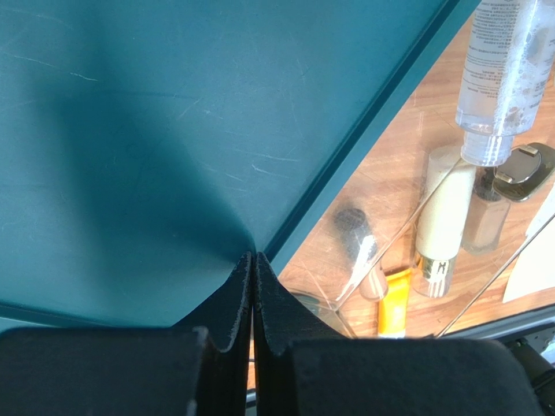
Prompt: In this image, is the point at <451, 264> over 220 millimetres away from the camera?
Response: Yes.

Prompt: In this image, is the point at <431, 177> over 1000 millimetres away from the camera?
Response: No.

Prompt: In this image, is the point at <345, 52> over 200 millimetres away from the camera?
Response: No.

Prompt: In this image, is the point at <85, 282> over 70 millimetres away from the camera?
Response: Yes.

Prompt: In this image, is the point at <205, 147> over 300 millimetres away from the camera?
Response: No.

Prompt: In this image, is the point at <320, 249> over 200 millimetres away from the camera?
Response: Yes.

